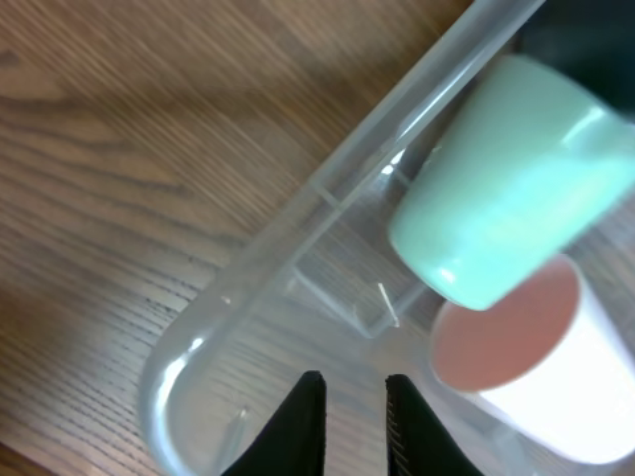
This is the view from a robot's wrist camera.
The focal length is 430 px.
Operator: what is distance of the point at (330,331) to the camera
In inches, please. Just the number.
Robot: 9.3
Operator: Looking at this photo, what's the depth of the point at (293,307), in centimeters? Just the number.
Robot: 23.4
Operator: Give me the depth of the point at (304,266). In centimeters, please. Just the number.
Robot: 22.8
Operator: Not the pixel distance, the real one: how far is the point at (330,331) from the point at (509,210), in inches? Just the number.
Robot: 5.0
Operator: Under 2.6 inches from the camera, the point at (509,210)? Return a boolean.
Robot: false
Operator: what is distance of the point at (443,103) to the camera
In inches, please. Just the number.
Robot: 8.1
